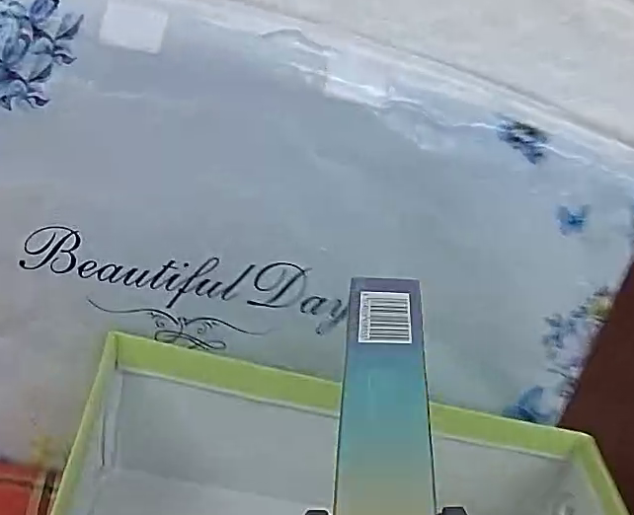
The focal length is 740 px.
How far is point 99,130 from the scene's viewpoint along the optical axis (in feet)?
1.085

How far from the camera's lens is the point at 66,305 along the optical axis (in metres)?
0.363

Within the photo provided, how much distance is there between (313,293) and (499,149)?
121 mm

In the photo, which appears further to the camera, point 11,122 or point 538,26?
point 538,26

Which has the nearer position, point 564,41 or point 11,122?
point 11,122

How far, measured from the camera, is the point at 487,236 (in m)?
0.384

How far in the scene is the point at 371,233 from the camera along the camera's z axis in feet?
1.224

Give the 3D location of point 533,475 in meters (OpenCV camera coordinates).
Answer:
(0.130, 0.130, 0.414)

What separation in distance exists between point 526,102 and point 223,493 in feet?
0.916

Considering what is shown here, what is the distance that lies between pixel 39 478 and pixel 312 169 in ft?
0.754

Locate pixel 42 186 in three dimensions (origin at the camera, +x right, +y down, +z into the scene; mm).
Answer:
(-132, -36, 336)

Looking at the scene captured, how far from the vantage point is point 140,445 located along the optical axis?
396mm

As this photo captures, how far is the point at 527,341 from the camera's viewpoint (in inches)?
16.31

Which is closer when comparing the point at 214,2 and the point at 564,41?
the point at 214,2

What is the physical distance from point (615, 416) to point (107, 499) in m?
0.326

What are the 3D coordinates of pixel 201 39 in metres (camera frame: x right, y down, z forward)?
(-0.054, -0.101, 0.327)

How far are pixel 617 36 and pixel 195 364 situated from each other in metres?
0.292

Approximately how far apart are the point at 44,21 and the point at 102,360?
164 mm

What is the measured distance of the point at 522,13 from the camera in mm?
362

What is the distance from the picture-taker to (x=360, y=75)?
0.347 metres

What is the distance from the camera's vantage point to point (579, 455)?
1.312ft
